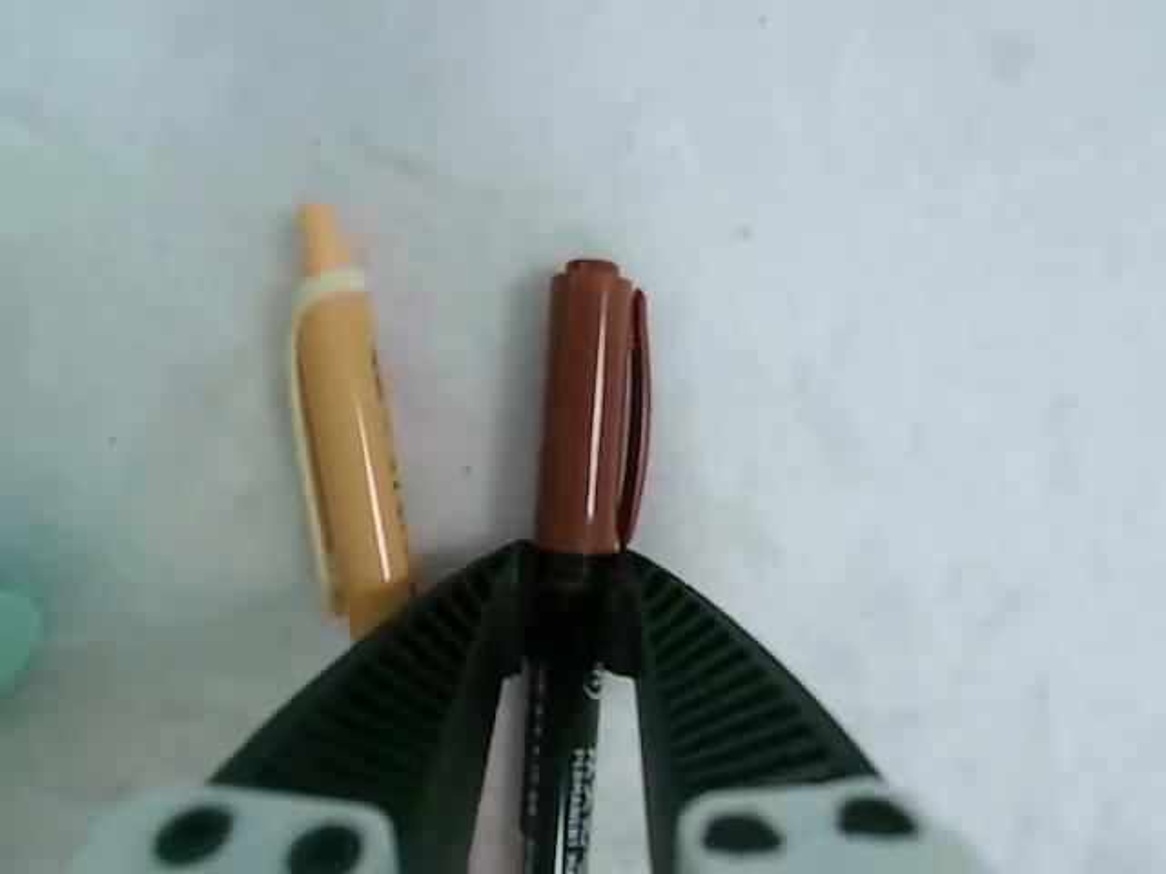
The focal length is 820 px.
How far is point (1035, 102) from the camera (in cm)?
13.8
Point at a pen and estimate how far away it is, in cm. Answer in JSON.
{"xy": [337, 390], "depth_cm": 12.6}
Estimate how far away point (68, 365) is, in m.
0.132
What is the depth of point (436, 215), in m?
0.133
